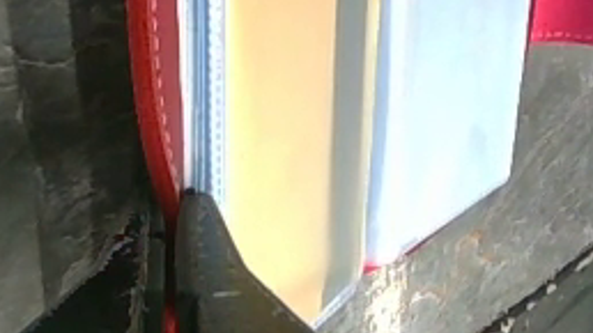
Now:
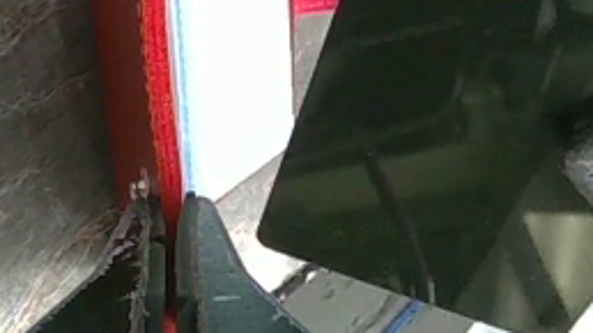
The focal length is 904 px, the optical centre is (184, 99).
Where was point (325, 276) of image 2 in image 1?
out of view
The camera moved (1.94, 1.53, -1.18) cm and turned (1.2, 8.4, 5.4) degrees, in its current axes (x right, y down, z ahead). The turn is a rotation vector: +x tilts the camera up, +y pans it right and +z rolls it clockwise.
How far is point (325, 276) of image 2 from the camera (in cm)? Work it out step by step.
Match in image 1: out of view, so can't triangulate
Depth ≈ 33.3 cm
